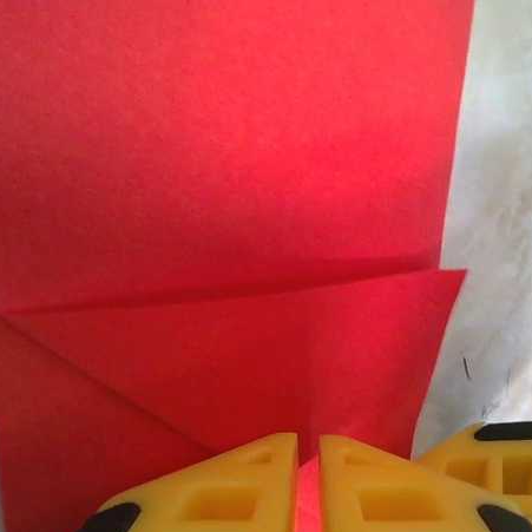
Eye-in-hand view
**Question:** hmm, the red sheet located at <204, 182>... left of my hand or right?
**Answer:** left

**Question:** Need the vertical delta between the gripper's pointing axis and the red sheet located at <204, 182> in end-effector coordinates. Measure in m. Round it. Leave out the unit. Use signs: + is down.
**Answer:** -0.06

**Question:** Give me the range from the camera to the red sheet located at <204, 182>. Measure in m. Round it. Leave out the unit.
**Answer:** 0.07

